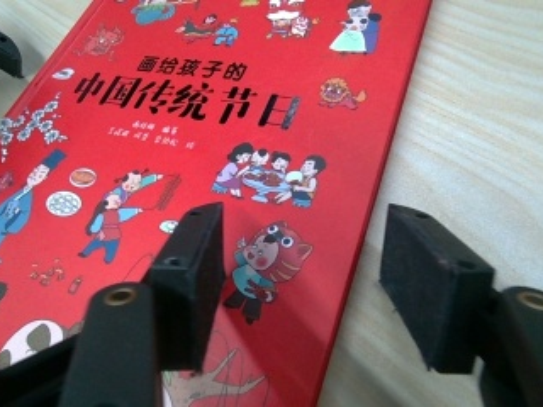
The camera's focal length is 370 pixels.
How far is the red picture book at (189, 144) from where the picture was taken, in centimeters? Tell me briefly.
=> The red picture book at (189, 144) has a depth from the camera of 13.9 cm.
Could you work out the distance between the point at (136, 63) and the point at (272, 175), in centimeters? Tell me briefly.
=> A string stretched from the point at (136, 63) to the point at (272, 175) would measure 10.2 cm.
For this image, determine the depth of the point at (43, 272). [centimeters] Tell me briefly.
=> The point at (43, 272) lies at roughly 12.1 cm from the camera.
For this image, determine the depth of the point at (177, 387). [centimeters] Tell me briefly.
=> The depth of the point at (177, 387) is 9.3 cm.
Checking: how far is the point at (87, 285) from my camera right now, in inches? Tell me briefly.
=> Measured from the camera, the point at (87, 285) is 4.4 in away.
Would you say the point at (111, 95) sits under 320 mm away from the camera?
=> yes
